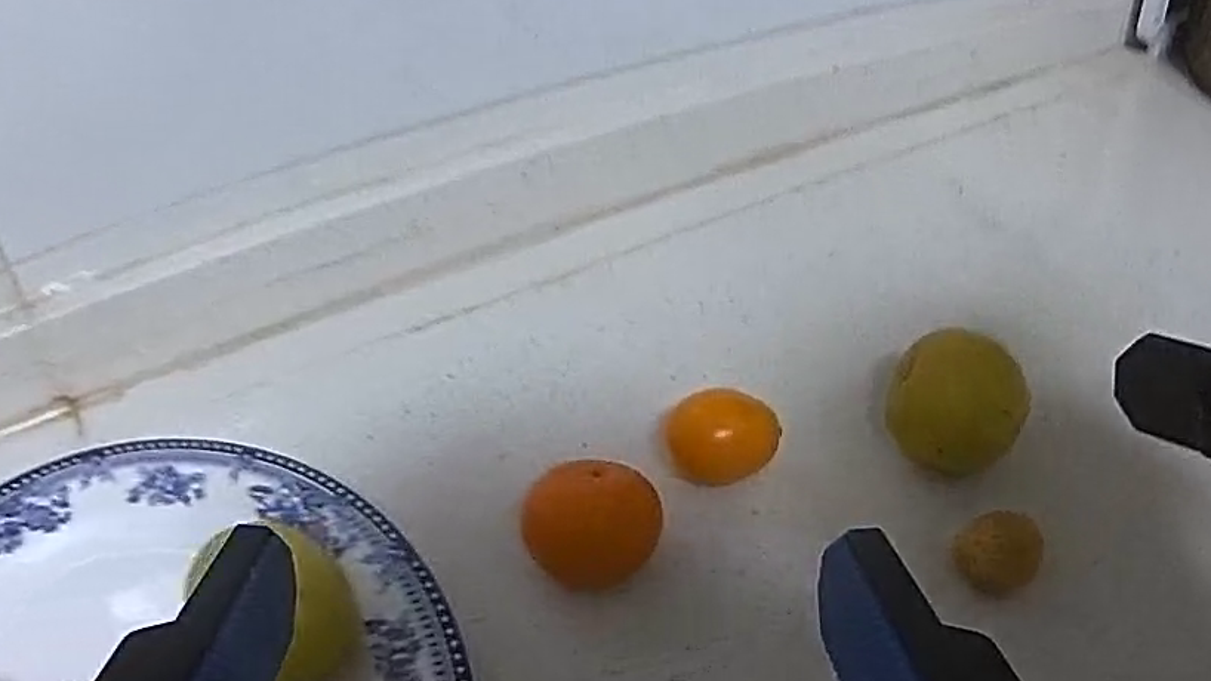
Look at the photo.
Prompt: If a tool sweeps the yellow-green fruit located at (x=957, y=398) rightward in the camera image, does the yellow-green fruit located at (x=957, y=398) get closer to the small orange located at (x=586, y=518)?
Response: no

Prompt: If this photo were flipped left to right, which half would the part of the blue-patterned plate located at (x=12, y=606) appear in, left or right?
Response: right

Prompt: A hand sweeping in sideways from the left side of the frame would come level with which one first, the small orange located at (x=586, y=518) or the yellow-green fruit located at (x=957, y=398)?
Response: the small orange

